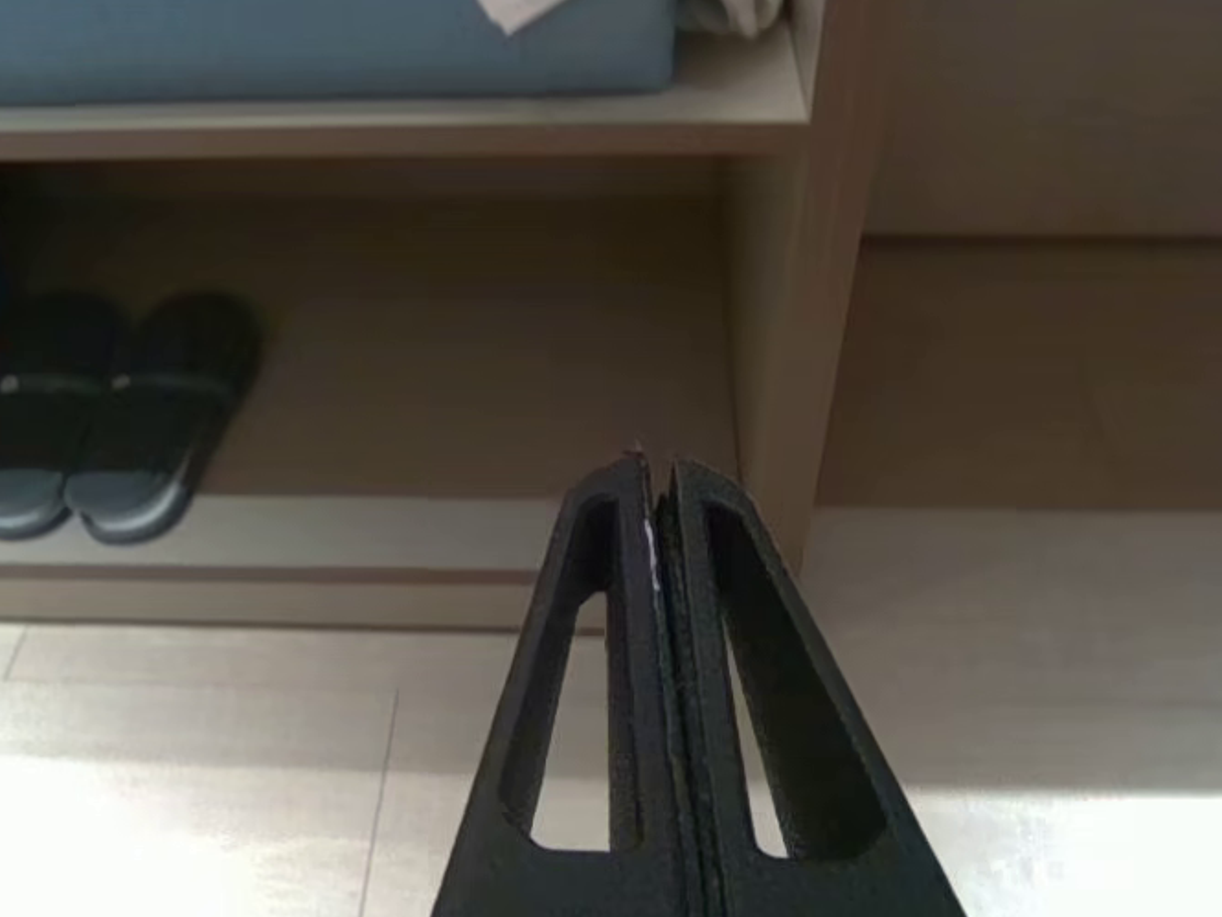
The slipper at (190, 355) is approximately 0.099 m in width.
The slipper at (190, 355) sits 1.002 m from the camera.
